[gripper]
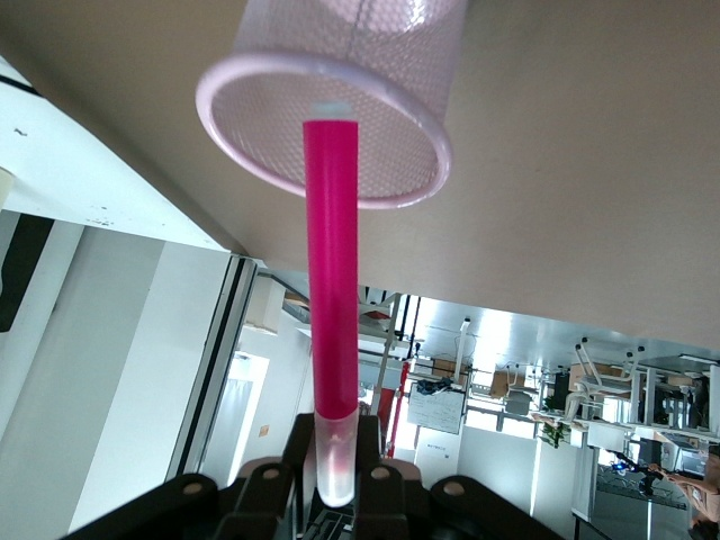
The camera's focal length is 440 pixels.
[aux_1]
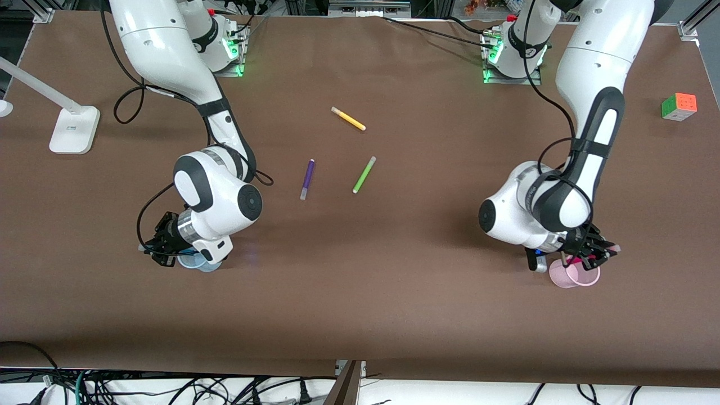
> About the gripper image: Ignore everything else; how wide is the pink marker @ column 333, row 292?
~1.4 cm.
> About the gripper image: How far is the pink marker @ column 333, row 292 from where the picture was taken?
~12.4 cm.
